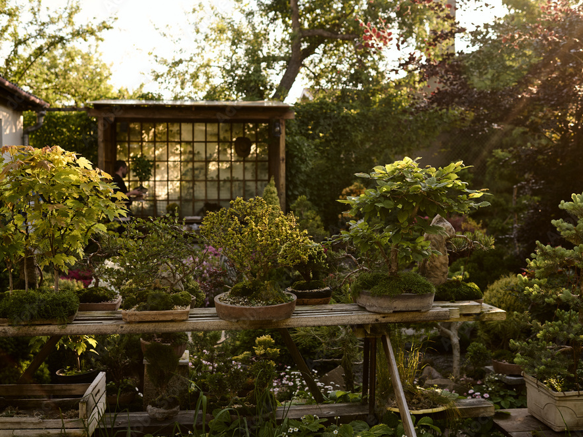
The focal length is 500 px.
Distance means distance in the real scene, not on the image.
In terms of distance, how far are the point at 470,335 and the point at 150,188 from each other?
25.4 feet

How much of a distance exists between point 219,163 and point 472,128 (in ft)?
18.2

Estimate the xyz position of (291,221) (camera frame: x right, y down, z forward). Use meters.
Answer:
(0.00, 0.02, 3.41)

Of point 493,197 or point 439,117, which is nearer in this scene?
point 493,197

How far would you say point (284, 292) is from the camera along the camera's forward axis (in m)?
3.17

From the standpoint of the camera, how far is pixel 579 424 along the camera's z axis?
11.2 feet

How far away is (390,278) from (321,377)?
1.84 meters

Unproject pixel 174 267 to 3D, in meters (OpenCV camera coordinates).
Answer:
(-0.81, 0.34, 3.50)

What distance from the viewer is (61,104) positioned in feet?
56.5

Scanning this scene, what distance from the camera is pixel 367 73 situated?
518 inches

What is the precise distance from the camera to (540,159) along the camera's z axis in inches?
265

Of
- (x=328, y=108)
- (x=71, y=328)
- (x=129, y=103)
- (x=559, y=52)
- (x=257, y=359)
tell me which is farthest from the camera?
(x=328, y=108)

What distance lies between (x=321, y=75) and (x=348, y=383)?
11983 mm

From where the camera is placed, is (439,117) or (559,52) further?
(439,117)

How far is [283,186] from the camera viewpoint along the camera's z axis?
30.9 ft

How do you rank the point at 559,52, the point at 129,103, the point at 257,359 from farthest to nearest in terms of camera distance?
the point at 129,103
the point at 559,52
the point at 257,359

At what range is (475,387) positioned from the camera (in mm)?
4524

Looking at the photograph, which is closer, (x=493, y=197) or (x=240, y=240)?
(x=240, y=240)

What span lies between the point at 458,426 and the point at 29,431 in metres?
2.76

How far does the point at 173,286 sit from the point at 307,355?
2416mm

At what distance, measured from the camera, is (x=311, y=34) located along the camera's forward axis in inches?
540

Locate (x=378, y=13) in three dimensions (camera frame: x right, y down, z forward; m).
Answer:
(2.34, -5.49, 13.43)

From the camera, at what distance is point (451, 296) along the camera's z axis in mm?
3521
